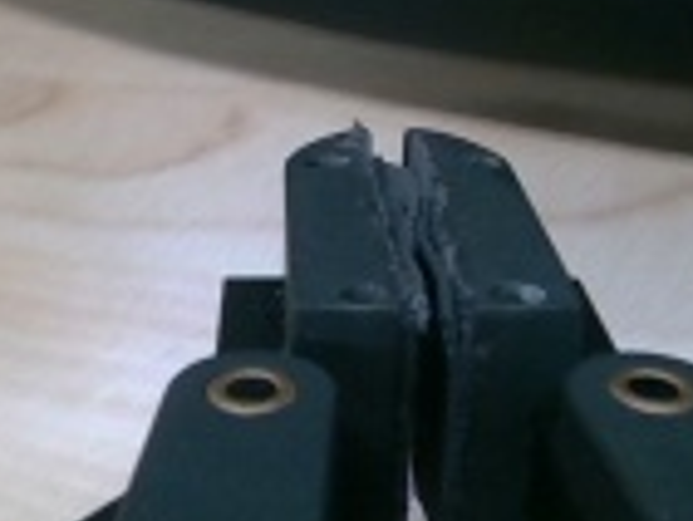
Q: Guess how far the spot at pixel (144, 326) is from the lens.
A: 152 mm.
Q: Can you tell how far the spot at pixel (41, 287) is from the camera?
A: 158 mm.
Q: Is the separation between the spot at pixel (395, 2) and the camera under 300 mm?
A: Yep.
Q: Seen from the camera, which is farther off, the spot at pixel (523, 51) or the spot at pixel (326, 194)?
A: The spot at pixel (523, 51).
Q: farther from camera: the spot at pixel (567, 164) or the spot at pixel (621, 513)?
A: The spot at pixel (567, 164).
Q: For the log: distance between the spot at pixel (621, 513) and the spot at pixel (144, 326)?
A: 98 mm.
